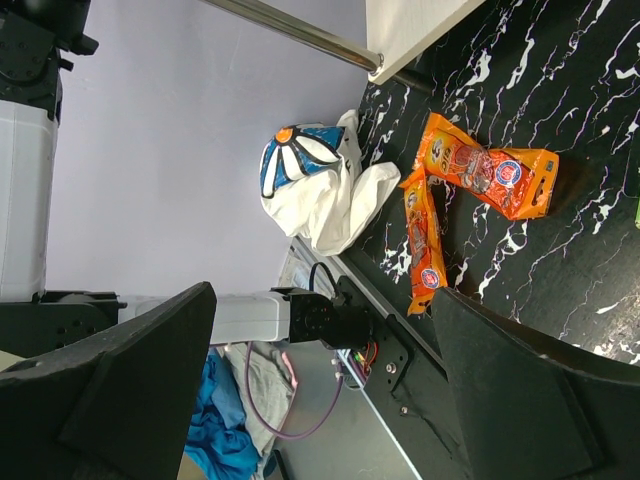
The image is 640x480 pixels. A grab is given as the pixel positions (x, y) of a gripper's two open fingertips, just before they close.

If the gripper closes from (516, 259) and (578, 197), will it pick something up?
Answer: No

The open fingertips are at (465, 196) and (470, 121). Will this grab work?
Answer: Yes

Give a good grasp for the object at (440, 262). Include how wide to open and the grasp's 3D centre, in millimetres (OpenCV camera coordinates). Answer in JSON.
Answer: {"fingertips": [[445, 190], [490, 139]], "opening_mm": 77, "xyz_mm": [166, -90, 453]}

